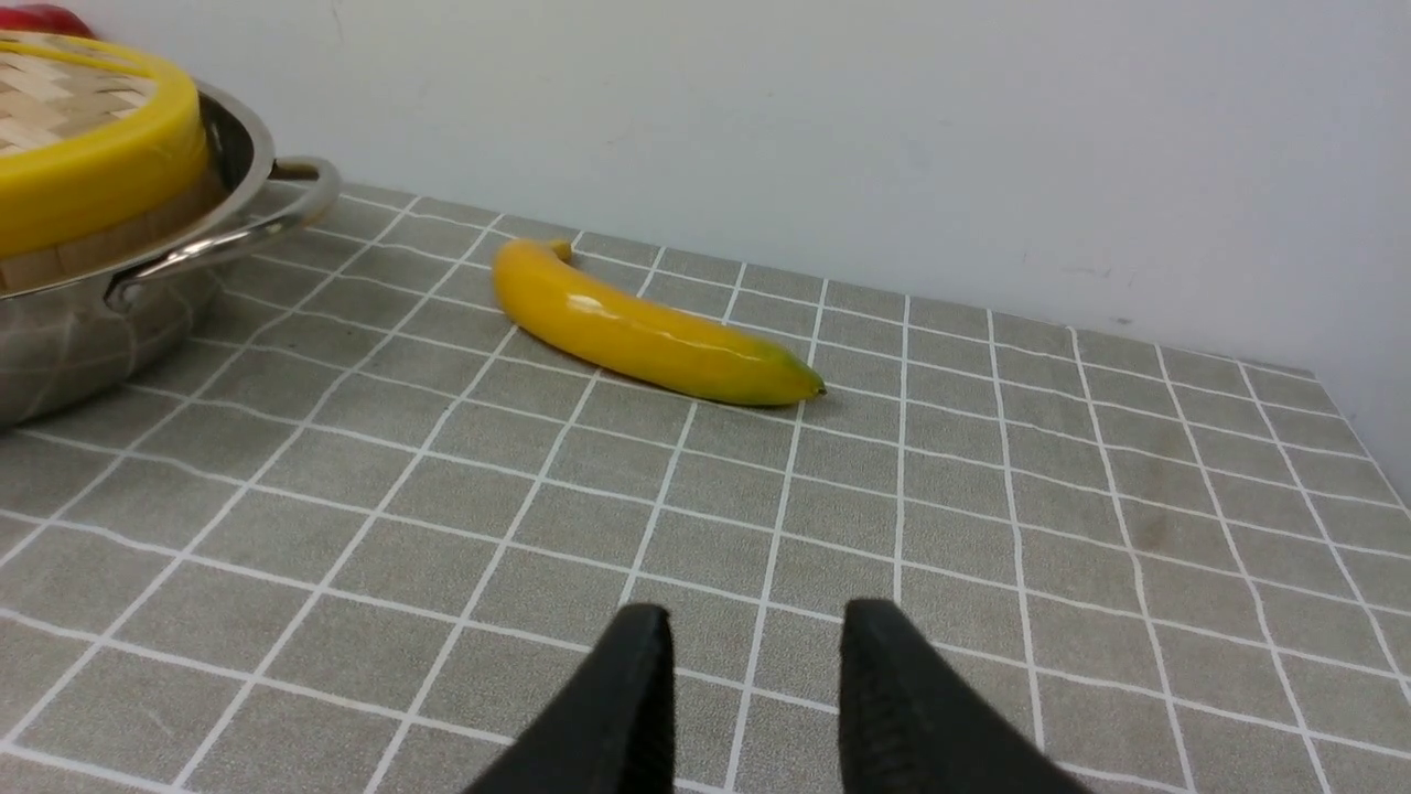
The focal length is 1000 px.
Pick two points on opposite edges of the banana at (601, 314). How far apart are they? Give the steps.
Real size ≈ 16.7 cm
Edges: (493, 262), (786, 404)
Apparent size = √((786 − 493)² + (404 − 262)²) = 326 px
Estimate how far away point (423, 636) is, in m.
0.334
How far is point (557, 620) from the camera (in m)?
0.347
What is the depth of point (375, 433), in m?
0.421
